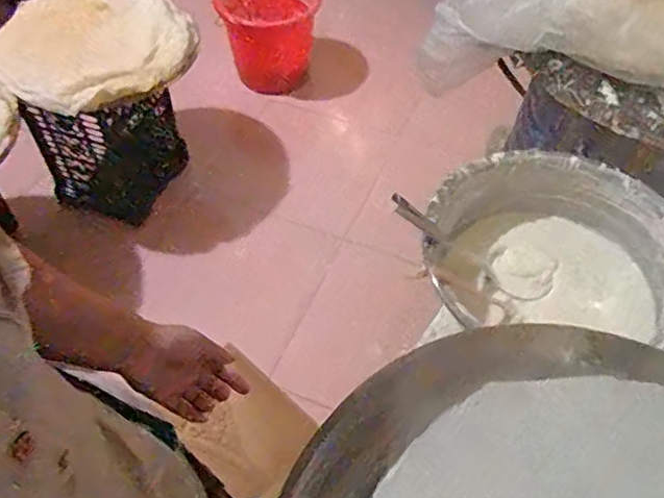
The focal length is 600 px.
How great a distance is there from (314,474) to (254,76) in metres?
1.854

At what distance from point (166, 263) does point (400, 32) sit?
1.407 m

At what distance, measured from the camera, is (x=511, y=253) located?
3.316 feet

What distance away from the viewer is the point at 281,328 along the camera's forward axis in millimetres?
1630

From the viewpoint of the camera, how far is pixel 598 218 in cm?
102.6

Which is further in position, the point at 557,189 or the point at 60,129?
the point at 60,129

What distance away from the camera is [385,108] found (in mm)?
2339

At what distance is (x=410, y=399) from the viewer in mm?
579

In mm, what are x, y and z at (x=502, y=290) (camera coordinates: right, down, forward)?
(274, 66, 963)

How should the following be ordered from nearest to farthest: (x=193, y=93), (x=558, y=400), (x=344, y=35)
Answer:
(x=558, y=400) < (x=193, y=93) < (x=344, y=35)

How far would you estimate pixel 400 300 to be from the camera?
175.0 cm

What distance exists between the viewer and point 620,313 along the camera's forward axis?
93.1 cm

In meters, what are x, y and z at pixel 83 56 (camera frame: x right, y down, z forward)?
(-0.610, -0.473, 1.480)

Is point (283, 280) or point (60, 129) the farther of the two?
point (283, 280)

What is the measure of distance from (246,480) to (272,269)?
611 mm

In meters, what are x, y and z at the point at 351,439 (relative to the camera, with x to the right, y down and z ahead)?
(0.018, 0.173, 0.552)

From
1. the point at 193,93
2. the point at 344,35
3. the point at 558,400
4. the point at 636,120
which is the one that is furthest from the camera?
the point at 344,35

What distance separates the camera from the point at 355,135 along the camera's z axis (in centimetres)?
224.6

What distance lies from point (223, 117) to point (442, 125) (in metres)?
0.826

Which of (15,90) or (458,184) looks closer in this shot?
(458,184)

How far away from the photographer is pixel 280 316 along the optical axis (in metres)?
1.662

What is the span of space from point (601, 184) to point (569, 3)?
303mm

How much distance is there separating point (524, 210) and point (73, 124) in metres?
1.104
